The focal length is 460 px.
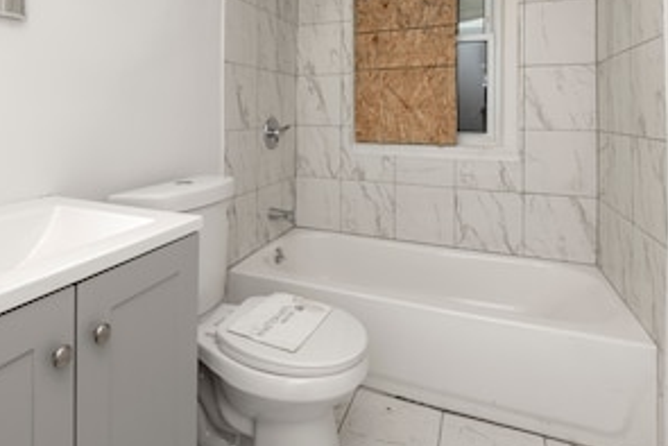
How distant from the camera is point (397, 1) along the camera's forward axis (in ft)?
7.49

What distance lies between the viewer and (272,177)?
2361 millimetres

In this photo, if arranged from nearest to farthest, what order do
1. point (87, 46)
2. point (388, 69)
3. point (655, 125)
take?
point (87, 46)
point (655, 125)
point (388, 69)

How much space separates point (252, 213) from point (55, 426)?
1.55 metres

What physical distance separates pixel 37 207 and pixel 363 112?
1.79m

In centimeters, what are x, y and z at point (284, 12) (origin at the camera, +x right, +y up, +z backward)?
(-28, 115, -228)

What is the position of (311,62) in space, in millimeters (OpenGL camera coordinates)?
(-152, 944, -2514)

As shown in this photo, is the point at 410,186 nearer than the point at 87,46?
No

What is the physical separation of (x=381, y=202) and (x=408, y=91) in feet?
1.98

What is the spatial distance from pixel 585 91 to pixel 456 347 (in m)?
1.30

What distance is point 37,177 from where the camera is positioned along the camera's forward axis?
1.08 metres

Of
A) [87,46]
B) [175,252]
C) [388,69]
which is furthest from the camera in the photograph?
[388,69]

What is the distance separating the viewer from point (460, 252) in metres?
2.40

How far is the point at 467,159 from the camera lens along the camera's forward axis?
2.39 meters

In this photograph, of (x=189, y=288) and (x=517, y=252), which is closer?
(x=189, y=288)

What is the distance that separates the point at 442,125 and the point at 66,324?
6.73 ft

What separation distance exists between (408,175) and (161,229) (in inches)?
71.2

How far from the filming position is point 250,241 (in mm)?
2204

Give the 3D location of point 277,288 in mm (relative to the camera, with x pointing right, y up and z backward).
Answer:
(-261, -233, -1989)

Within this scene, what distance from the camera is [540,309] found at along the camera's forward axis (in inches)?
89.1

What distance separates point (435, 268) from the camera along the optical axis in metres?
2.41

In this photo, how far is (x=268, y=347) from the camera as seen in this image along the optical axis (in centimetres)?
131

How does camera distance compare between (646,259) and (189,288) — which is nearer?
(189,288)
